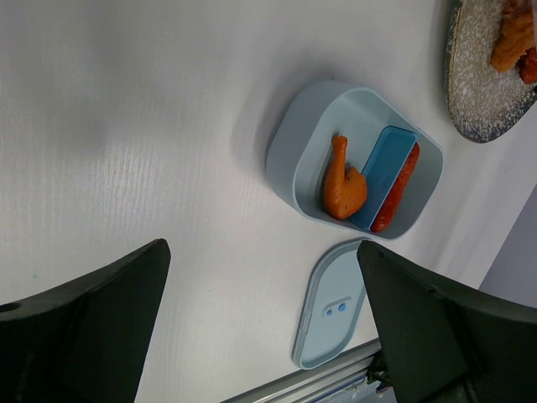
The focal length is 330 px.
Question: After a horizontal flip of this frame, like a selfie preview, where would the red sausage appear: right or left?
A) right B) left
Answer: B

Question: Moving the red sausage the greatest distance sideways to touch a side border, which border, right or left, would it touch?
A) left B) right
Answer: A

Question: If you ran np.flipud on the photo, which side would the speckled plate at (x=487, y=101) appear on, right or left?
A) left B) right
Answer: B

